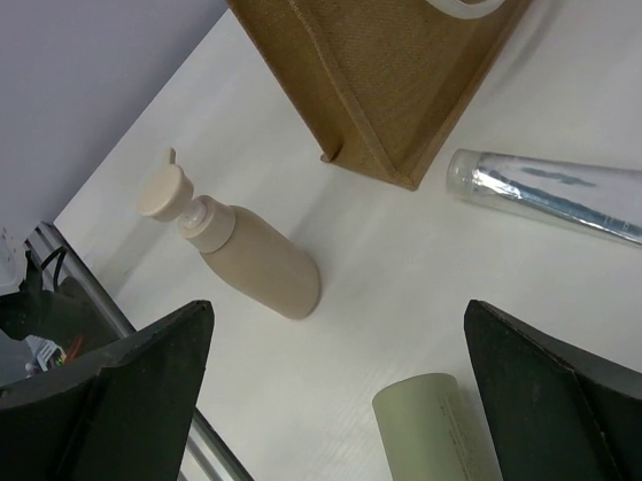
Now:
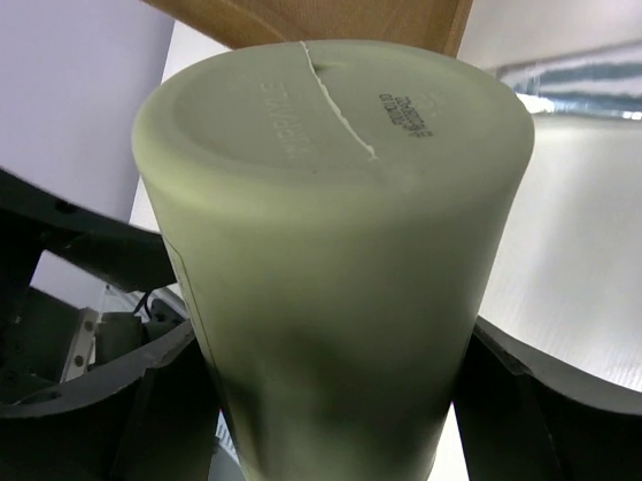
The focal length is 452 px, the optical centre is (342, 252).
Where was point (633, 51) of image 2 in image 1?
[589, 172]
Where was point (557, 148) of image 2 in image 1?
[513, 234]
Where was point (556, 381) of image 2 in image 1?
on the gripper
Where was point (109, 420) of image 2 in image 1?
on the gripper
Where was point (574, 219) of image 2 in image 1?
[514, 295]
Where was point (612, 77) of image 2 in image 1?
[570, 186]
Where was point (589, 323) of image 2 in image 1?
hidden
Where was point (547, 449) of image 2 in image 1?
on the gripper
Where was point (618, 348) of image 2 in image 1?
hidden
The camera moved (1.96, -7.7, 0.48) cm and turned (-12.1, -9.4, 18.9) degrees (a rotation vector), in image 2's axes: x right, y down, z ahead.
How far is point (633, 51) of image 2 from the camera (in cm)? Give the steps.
Same point in image 1: (589, 172)
Lens distortion: small
Corrected for the turn = (589, 172) rotated by (12.1, 9.4, -18.9) degrees = (656, -54)
Parallax in y = -54 − 51 = -105 px
Pixels from centre = -54 − 252 = -306 px
Depth = (focal length × move down − pixels from centre × move ahead) ÷ parallax = (452 × (-7.7) − (-306) × 0.48) ÷ (-105) = (-3480.4 − (-146.88)) ÷ (-105) = -3333.52 ÷ (-105) = 31.7 cm
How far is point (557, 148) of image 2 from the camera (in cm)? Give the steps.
Same point in image 1: (513, 234)
Lens distortion: small
Corrected for the turn = (513, 234) rotated by (12.1, 9.4, -18.9) degrees = (579, 56)
Parallax in y = 56 − 148 = -92 px
Pixels from centre = 56 − 252 = -196 px
Depth = (focal length × move down − pixels from centre × move ahead) ÷ parallax = (452 × (-7.7) − (-196) × 0.48) ÷ (-92) = (-3480.4 − (-94.08)) ÷ (-92) = -3386.32 ÷ (-92) = 36.8 cm
